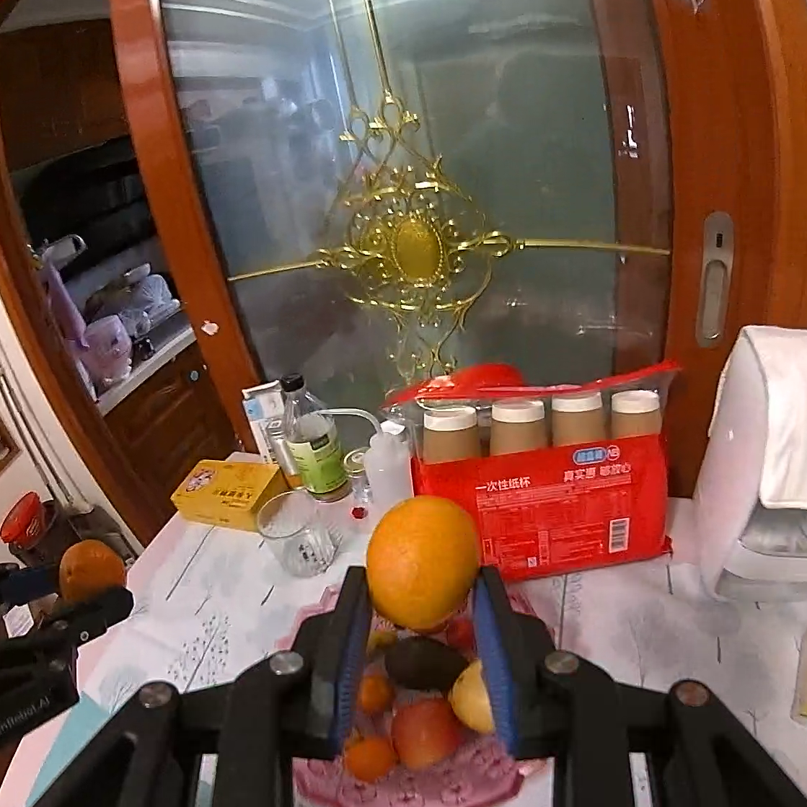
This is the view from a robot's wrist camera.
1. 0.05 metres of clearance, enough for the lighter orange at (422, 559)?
Yes
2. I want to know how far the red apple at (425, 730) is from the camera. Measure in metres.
0.319 metres
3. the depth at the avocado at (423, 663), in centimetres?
38.4 centimetres
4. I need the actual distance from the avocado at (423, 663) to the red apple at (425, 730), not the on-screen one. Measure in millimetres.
74 millimetres
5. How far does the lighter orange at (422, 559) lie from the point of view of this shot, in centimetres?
10.8 centimetres
